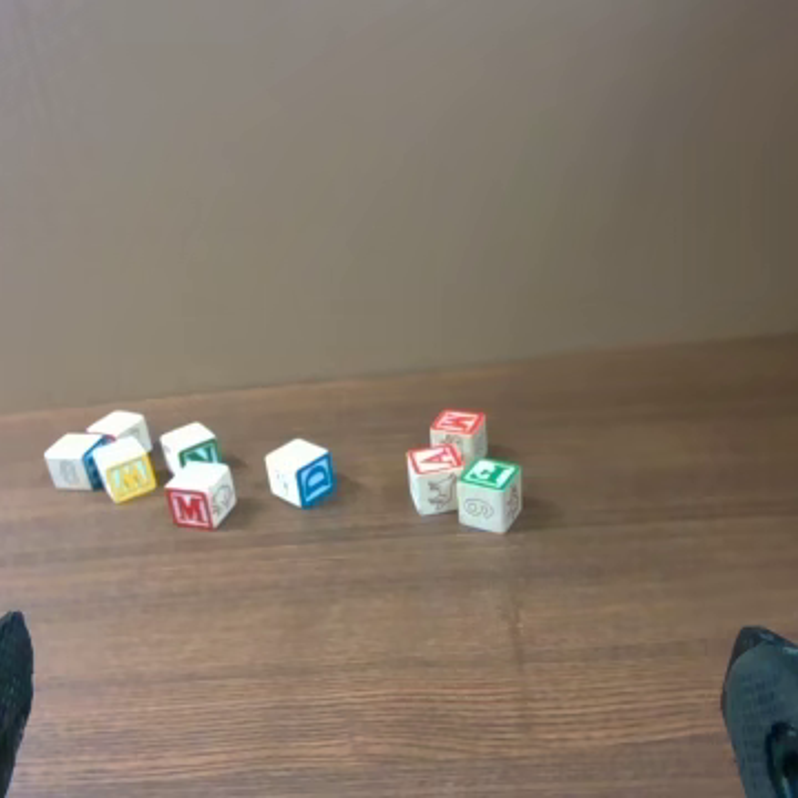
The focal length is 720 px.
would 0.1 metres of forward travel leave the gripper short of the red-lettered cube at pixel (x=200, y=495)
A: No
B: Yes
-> B: Yes
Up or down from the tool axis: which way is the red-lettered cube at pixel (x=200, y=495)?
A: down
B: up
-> A: down
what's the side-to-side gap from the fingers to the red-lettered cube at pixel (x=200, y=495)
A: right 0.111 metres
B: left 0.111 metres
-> B: left 0.111 metres
